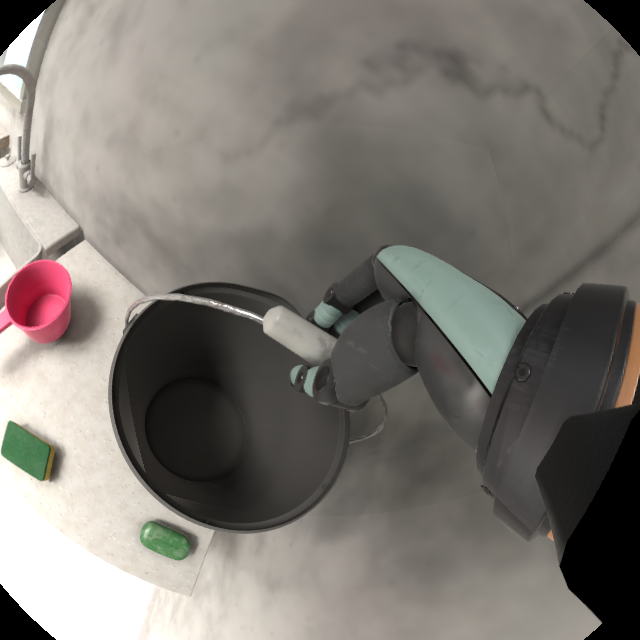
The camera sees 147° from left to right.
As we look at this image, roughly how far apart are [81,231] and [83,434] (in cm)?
46.5

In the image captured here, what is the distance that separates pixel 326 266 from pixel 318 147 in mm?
153

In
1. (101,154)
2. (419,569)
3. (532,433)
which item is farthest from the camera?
(101,154)

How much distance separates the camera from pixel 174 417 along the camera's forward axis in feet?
1.246

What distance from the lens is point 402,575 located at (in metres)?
0.170

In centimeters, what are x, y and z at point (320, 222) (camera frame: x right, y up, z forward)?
(0.1, 11.8, 28.8)

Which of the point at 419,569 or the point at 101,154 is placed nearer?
the point at 419,569

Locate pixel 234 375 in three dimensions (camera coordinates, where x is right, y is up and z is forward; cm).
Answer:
(-15.9, -10.3, 43.9)

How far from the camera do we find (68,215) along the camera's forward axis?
0.344 metres

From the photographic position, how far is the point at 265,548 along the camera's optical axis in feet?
1.180

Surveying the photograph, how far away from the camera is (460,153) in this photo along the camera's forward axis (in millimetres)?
193

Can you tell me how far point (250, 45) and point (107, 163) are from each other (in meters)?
0.323

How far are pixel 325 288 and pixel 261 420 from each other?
27.0 centimetres

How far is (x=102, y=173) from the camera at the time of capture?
0.915ft

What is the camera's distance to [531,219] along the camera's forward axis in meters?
0.208

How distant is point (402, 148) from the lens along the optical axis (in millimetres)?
209

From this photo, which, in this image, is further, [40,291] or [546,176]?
[40,291]

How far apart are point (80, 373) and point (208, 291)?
321 millimetres

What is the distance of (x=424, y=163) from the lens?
0.213 meters

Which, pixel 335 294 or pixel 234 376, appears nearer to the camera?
pixel 335 294

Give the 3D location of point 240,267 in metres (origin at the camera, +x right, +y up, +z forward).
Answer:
(-0.120, 0.079, 0.359)

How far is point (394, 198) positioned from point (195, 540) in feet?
1.960

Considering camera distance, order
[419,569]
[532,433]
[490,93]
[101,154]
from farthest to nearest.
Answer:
[101,154] > [419,569] > [490,93] > [532,433]
